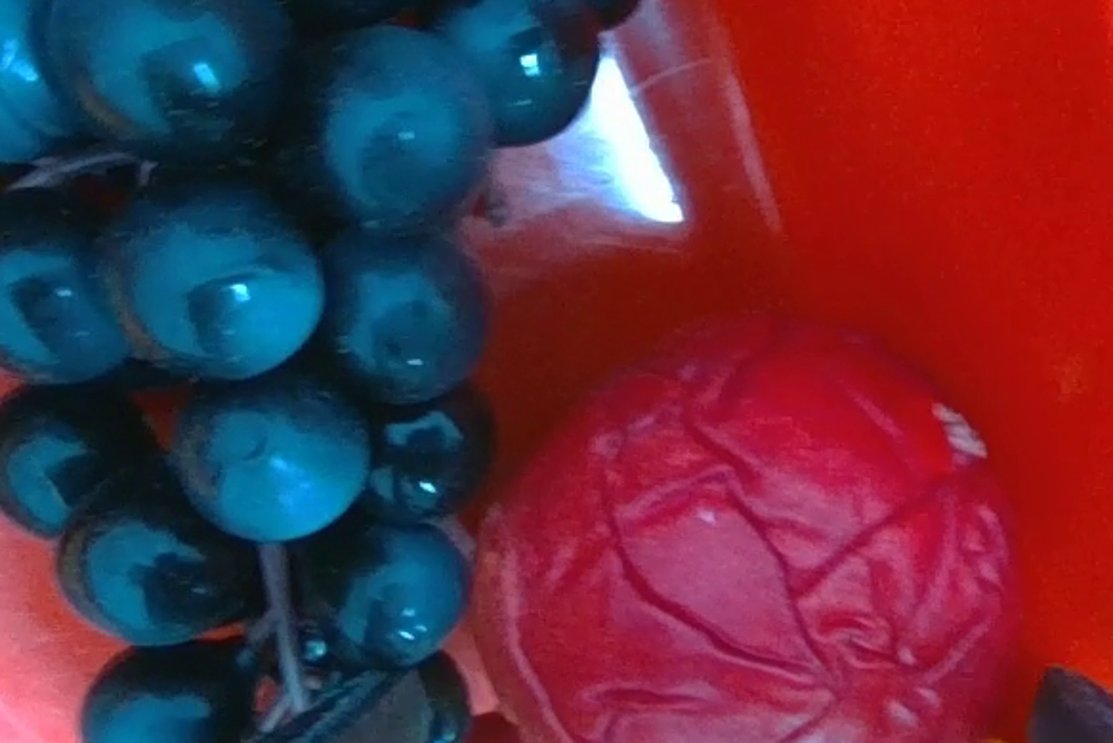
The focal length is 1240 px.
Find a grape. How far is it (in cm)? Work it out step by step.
Position in the image: (209, 214)
Edge pixels: (195, 177), (237, 379)
Span in the image = sqrt((237 - 195)**2 + (379 - 177)**2) = 206 px
Actual span ~ 1.7 cm
Distance from the camera = focal length * actual span / span in the image = 1240 * 1.7 / 206 = 10.2 cm
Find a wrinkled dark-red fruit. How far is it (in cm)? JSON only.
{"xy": [756, 594], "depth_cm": 12.5}
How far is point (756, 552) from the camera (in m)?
0.125
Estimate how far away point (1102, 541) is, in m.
0.138
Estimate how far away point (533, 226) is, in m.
0.155
